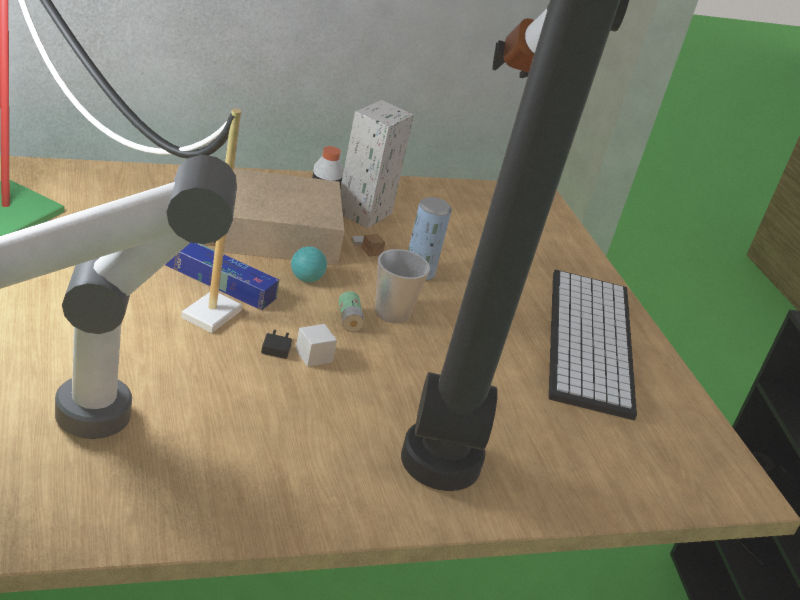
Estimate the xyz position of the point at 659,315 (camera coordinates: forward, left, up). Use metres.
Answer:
(3.670, -0.896, -0.054)

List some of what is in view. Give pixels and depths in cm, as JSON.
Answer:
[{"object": "cup", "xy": [399, 289], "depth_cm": 159.4}, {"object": "plug", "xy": [276, 345], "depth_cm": 150.8}]

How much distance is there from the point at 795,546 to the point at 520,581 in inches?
25.15

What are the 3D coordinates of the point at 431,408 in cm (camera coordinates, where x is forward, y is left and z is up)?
(130.5, -3.9, -13.3)

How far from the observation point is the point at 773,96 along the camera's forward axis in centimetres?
580.9

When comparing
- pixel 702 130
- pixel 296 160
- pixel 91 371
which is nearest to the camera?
pixel 91 371

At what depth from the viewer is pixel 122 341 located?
1474 millimetres

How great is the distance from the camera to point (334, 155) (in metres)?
1.826

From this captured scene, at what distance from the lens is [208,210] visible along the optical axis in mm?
1141

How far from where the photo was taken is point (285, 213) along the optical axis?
1.713 m

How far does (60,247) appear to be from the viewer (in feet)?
3.738

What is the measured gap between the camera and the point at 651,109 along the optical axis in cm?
278.3

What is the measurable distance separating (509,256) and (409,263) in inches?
20.01

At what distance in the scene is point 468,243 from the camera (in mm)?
1889

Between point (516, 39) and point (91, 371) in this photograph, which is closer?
point (91, 371)

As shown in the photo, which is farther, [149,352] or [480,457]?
[149,352]

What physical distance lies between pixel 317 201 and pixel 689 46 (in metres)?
5.026

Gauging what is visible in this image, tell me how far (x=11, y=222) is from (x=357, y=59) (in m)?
0.739
